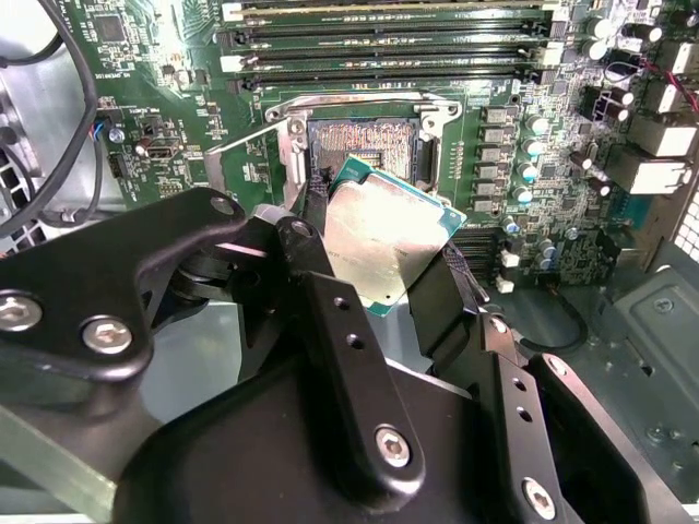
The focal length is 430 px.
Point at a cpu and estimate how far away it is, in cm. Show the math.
Pixel: (388, 235)
Edges: (326, 212), (425, 267)
Span in pixels = √((425 - 326)² + (267 - 212)²) = 113 px
True span ≈ 4.0 cm
Depth = focal length × true span / span in pixels = 430 × 4.0 / 113 = 15.2 cm
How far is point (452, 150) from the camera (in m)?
0.239
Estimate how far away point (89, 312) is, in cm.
6.6
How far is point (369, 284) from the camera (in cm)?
15.4
